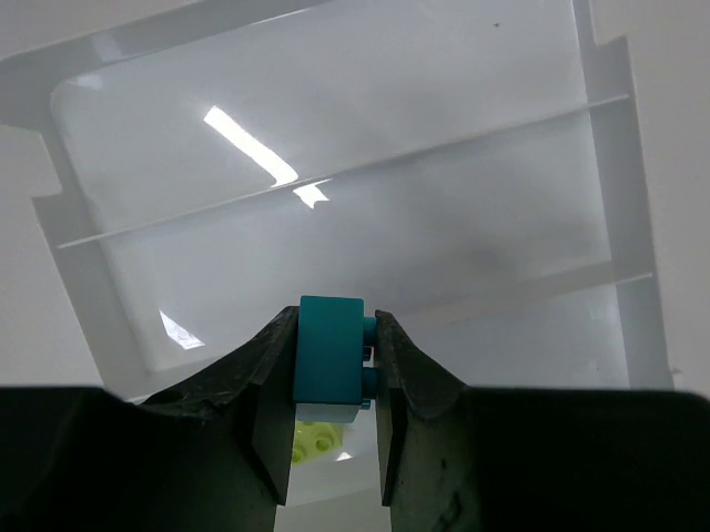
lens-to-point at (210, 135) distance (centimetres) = 21
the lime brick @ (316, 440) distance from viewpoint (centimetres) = 23
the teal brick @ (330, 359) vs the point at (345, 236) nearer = teal brick @ (330, 359)
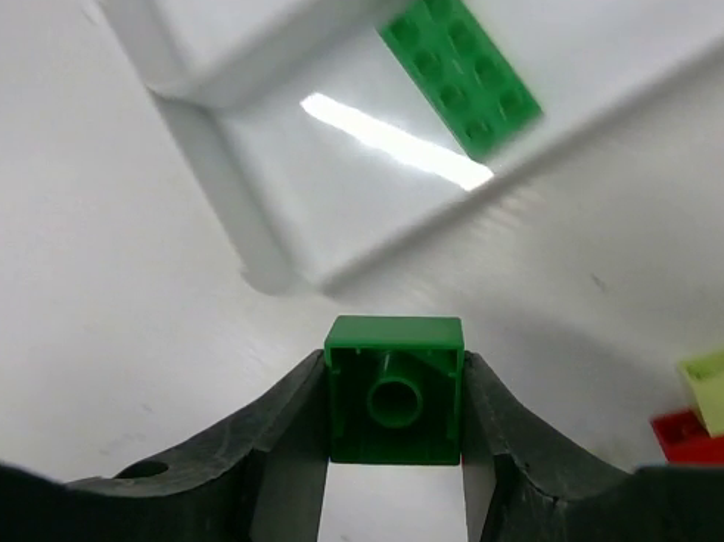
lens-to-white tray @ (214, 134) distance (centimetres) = 25
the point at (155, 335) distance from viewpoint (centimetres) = 28
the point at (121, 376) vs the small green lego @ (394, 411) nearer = small green lego @ (394, 411)
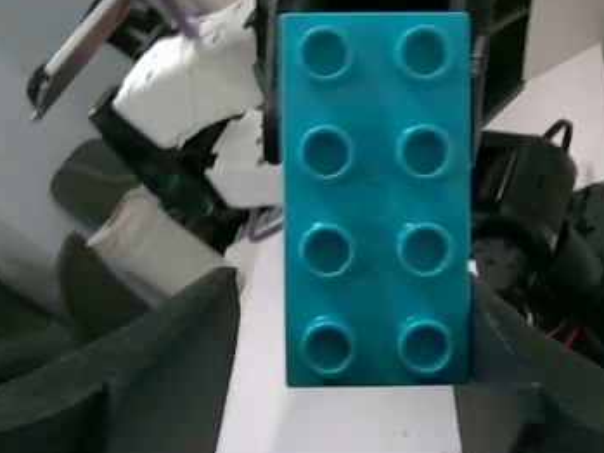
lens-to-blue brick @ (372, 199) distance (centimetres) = 11
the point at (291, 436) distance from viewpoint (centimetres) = 65
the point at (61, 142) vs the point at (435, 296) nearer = point at (435, 296)
